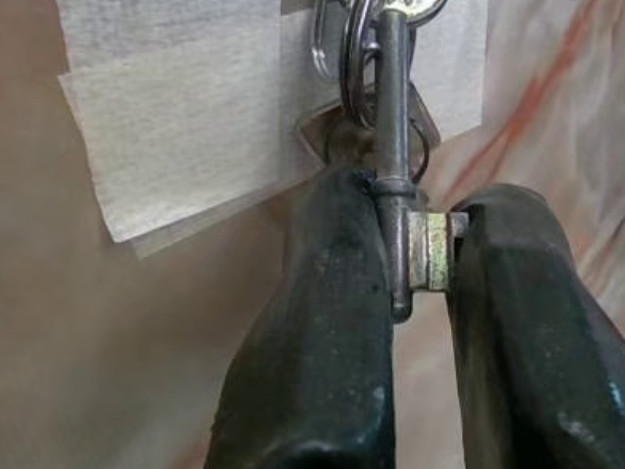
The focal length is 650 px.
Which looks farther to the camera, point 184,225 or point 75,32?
point 184,225

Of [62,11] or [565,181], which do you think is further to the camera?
[565,181]

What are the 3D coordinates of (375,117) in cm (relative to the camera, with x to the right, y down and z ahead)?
(1.0, -1.9, 10.5)

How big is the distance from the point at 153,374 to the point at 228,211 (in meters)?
0.038

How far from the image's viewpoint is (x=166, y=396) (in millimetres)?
143

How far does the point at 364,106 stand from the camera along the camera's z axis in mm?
111

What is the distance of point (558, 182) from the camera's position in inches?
9.78

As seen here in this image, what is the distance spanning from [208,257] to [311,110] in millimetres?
35

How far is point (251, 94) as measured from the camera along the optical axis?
115 millimetres

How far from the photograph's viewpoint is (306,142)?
0.415ft

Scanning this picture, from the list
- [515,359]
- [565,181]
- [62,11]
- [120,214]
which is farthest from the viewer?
[565,181]

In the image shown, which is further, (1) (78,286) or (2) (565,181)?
(2) (565,181)

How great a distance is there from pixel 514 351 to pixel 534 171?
178 mm

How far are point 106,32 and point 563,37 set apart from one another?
15.3 cm

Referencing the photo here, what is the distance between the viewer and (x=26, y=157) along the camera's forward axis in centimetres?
9.6

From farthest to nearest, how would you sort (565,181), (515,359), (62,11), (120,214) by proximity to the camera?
(565,181), (120,214), (62,11), (515,359)

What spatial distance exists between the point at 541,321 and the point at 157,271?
0.252ft

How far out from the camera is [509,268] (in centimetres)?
7.2

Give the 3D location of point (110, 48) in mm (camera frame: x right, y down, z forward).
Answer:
(-30, -27, 95)

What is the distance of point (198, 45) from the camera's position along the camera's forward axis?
0.104 metres

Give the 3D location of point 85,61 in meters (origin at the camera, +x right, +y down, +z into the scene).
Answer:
(-0.033, -0.025, 0.094)

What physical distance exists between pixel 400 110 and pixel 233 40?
0.031m

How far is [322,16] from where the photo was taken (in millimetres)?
112
